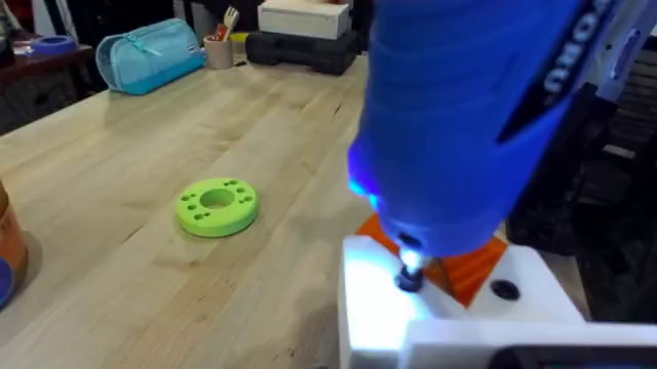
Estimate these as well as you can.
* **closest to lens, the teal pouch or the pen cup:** teal pouch
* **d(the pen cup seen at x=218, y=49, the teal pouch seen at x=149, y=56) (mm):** 157
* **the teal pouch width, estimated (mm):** 113
